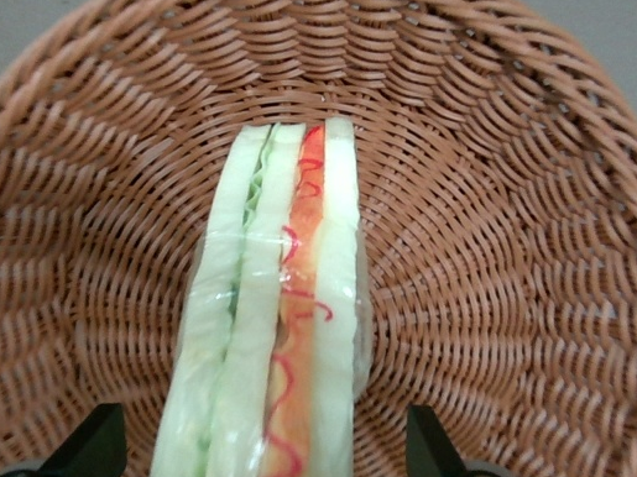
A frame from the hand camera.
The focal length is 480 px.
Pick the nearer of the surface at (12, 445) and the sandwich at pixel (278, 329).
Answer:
sandwich at pixel (278, 329)
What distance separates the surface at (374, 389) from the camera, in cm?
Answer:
22.5
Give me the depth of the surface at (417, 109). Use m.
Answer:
0.215
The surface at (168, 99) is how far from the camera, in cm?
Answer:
20.1
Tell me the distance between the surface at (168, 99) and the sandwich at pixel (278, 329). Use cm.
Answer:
11.9
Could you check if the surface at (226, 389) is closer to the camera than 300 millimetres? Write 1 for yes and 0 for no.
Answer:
1
